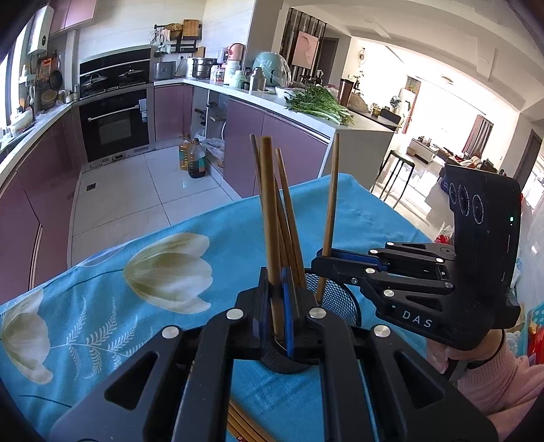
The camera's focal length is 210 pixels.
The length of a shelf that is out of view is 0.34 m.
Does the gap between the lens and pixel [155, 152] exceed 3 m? no
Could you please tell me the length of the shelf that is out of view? The shelf is 0.34 m long.
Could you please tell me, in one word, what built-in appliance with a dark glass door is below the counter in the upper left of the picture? Oven
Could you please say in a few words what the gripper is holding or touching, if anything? A thin wooden stick
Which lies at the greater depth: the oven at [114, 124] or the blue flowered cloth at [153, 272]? the oven
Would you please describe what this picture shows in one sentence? A black gripper is at a black mesh holder of wooden sticks on a blue flowered cloth, with a kitchen with purple cabinets in the background.
